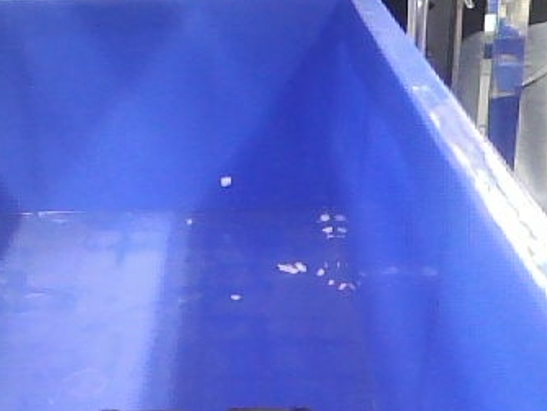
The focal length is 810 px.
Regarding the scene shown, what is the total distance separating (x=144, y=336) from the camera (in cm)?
47.8

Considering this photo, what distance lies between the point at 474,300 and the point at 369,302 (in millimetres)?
208

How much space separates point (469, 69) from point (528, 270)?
0.80 meters

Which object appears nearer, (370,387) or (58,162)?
(370,387)

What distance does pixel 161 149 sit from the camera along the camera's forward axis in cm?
61.0

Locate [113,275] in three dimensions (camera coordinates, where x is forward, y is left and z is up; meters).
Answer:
(0.542, 0.108, -0.048)

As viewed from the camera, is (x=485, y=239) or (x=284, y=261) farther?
(x=284, y=261)

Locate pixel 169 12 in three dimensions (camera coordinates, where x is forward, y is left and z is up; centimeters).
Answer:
(57.1, 7.3, 13.5)

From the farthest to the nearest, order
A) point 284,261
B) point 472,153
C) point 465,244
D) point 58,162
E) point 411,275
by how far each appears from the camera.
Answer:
point 58,162, point 284,261, point 411,275, point 472,153, point 465,244

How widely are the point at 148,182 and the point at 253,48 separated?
12.9 centimetres

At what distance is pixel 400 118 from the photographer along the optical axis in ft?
1.24

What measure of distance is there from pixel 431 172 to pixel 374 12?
8.26 inches

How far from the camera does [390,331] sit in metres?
0.42

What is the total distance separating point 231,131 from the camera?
23.92 inches

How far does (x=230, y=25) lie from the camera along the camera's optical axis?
1.895ft

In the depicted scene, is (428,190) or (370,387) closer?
(428,190)

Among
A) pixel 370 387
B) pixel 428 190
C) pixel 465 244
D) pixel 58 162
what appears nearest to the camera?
pixel 465 244

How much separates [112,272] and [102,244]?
42mm

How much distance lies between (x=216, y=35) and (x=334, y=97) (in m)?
0.10

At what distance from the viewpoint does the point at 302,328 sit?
488mm

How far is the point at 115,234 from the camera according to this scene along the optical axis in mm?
594

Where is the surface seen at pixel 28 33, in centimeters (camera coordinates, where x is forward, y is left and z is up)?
(57.1, 17.3, 12.2)

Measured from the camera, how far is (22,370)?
446 millimetres
